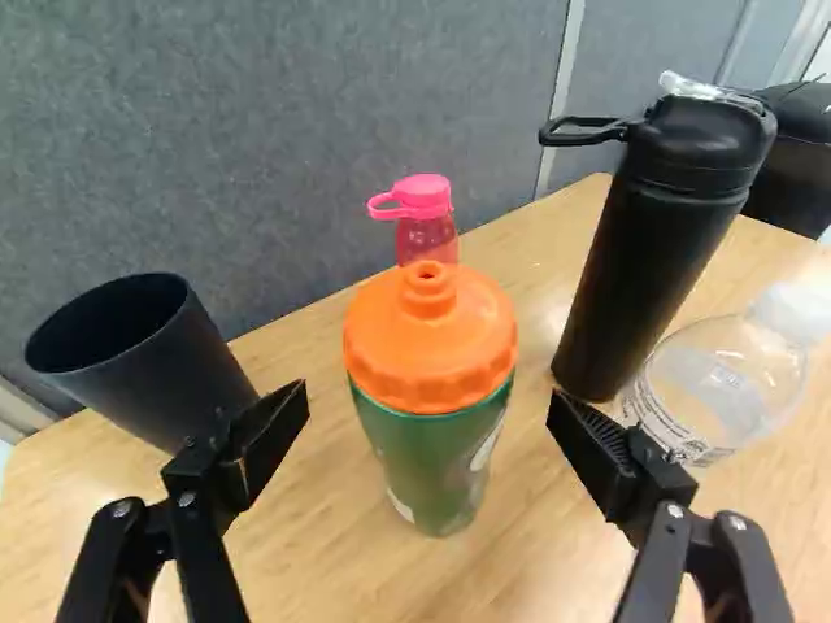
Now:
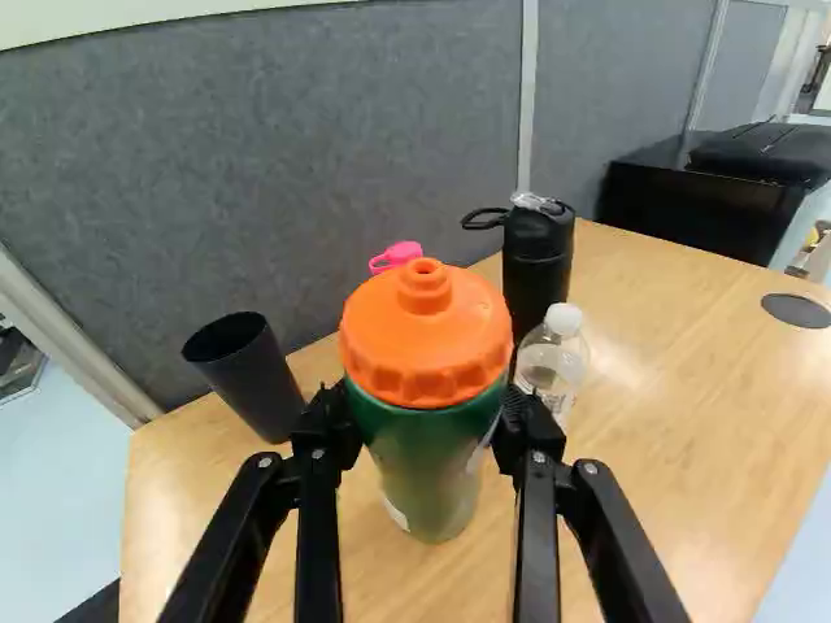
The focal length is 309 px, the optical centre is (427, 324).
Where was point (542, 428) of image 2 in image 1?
moved
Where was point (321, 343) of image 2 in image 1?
[292, 318]
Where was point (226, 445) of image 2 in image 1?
[145, 478]
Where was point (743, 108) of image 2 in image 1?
[764, 72]
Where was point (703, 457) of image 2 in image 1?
out of view
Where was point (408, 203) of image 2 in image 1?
[416, 125]
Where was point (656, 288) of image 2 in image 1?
[720, 263]
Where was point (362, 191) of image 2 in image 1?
[354, 95]
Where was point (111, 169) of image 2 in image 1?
out of view
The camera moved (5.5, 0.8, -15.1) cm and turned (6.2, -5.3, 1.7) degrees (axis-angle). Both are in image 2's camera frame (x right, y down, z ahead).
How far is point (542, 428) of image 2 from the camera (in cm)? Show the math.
Match in image 1: it moved, so can't triangulate
Estimated depth ~ 13.0 cm
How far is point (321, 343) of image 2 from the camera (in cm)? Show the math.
Match in image 1: (292, 318)
Lens distortion: small
Corrected for the turn = (292, 318) rotated by (-6.2, 5.3, -1.7) degrees = (325, 355)
Shift in y = 355 - 343 = 12 px
Pixels from centre = 355 - 324 = 31 px
Depth = (focal length * move down - pixels from centre * move ahead) / shift = (309 * 0.8 - 31 * (-15.1)) / 12 = (247.2 - (-468.1)) / 12 = 715.3 / 12 = 59.6 cm
